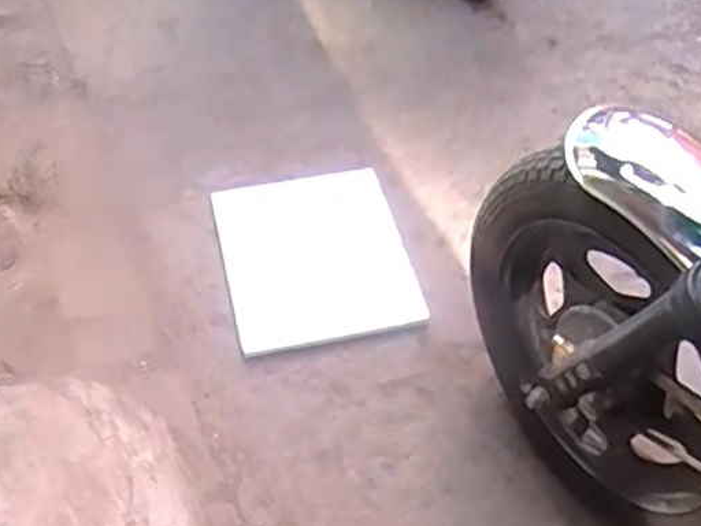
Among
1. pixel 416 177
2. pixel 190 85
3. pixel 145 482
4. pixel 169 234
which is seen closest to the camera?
pixel 145 482

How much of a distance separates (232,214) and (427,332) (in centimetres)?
35.5

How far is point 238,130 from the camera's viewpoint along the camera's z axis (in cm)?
140.5

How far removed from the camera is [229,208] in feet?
4.277

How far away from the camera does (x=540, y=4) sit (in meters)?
1.706

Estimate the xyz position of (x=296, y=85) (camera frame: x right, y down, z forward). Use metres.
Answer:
(-0.093, -0.303, 1.436)

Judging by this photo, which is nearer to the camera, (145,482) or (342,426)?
(145,482)

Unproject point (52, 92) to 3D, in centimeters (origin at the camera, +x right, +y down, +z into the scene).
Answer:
(-53.2, -30.5, 148.2)

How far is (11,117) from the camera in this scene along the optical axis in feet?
4.608

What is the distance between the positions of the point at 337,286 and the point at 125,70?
2.145 feet

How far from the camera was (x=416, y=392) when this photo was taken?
1.125 metres

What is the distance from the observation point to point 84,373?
108.1cm

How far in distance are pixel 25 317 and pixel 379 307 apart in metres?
0.491

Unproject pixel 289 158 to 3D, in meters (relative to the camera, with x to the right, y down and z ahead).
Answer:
(-0.104, -0.178, 1.430)

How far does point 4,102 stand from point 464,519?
3.398 ft

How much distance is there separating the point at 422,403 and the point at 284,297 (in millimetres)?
255

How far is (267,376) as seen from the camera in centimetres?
113.4

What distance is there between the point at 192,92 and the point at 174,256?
0.408 m

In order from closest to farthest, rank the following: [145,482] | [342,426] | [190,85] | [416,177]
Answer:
[145,482] → [342,426] → [416,177] → [190,85]

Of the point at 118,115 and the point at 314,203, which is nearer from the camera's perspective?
the point at 314,203

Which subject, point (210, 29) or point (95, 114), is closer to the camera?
point (95, 114)

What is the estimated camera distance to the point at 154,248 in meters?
1.225

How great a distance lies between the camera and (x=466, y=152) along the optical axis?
1.426 metres
